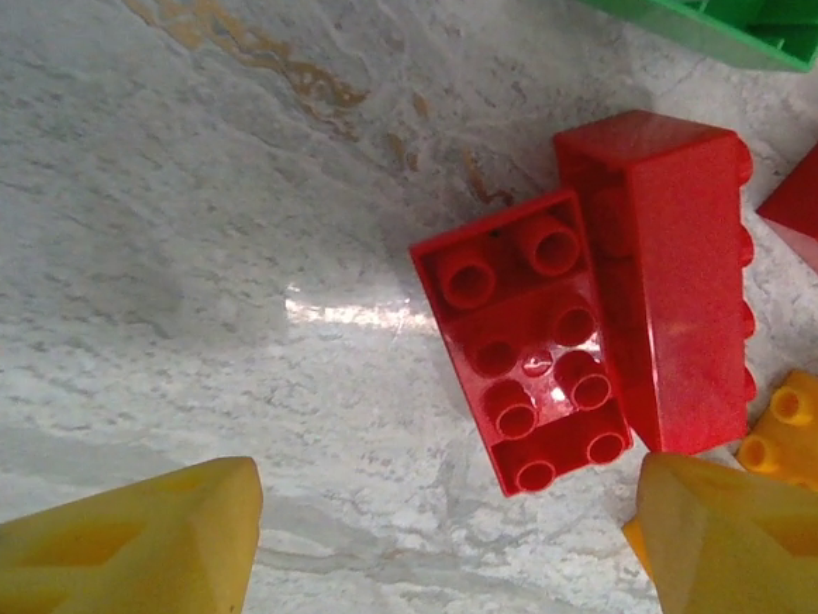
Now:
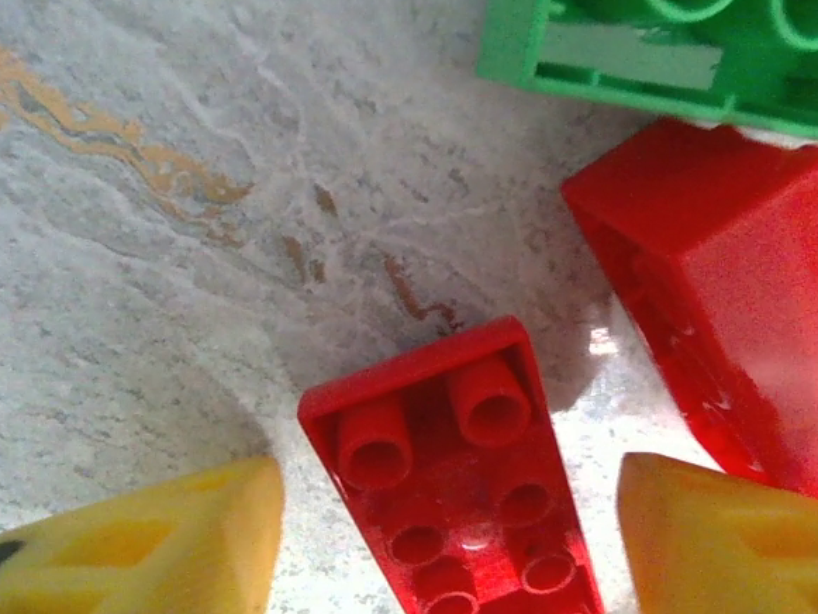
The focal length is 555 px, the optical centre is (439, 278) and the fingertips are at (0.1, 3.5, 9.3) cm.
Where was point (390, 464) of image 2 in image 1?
[476, 289]
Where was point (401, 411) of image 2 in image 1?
[482, 252]
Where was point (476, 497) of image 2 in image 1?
[537, 325]
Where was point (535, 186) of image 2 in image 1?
[575, 97]
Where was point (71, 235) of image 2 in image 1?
[237, 130]
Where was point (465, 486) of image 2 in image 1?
[529, 314]
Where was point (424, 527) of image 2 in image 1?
[501, 342]
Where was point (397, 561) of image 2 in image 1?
[477, 375]
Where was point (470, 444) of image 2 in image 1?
[536, 272]
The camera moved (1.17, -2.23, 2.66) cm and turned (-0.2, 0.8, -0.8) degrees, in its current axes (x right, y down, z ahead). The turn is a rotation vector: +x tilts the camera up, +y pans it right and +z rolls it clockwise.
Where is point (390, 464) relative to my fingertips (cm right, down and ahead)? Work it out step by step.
In image 1: (476, 289)
Lens distortion: small
Without the rotation = (476, 289) rotated by (0.2, -0.8, 0.8) degrees = (468, 288)
Shift in y = 288 − 464 = -176 px
Pixels from centre = 288 − 278 = 10 px
Depth = (focal length × move down − pixels from centre × move ahead) ÷ shift = (555 × (-2.23) − 10 × 2.66) ÷ (-176) = (-1237.65 − 26.6) ÷ (-176) = -1264.25 ÷ (-176) = 7.2 cm
Right of the camera = (x − centre x) × depth ÷ focal length = (390 − 439) × 7.2 ÷ 555 = -0.6 cm
Down from the camera = (y − centre y) × depth ÷ focal length = (464 − 278) × 7.2 ÷ 555 = 2.4 cm
Offset = (right, down, depth) − fingertips = (-0.6, 2.4, 7.2) − (0.1, 3.5, 9.3) = (-0.7, -1.1, -2.1) cm
Would the fingertips close on that exact spot? no
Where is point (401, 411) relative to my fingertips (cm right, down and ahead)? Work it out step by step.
In image 1: (482, 252)
Lens distortion: small
Without the rotation = (482, 252) rotated by (0.2, -0.8, 0.8) degrees = (475, 251)
Shift in y = 251 − 411 = -160 px
Pixels from centre = 251 − 278 = -27 px
Depth = (focal length × move down − pixels from centre × move ahead) ÷ shift = (555 × (-2.23) − (-27) × 2.66) ÷ (-160) = (-1237.65 − (-71.82)) ÷ (-160) = -1165.83 ÷ (-160) = 7.3 cm
Right of the camera = (x − centre x) × depth ÷ focal length = (401 − 439) × 7.3 ÷ 555 = -0.5 cm
Down from the camera = (y − centre y) × depth ÷ focal length = (411 − 278) × 7.3 ÷ 555 = 1.7 cm
Offset = (right, down, depth) − fingertips = (-0.5, 1.7, 7.3) − (0.1, 3.5, 9.3) = (-0.6, -1.8, -2.0) cm
Would the fingertips close on that exact spot? no
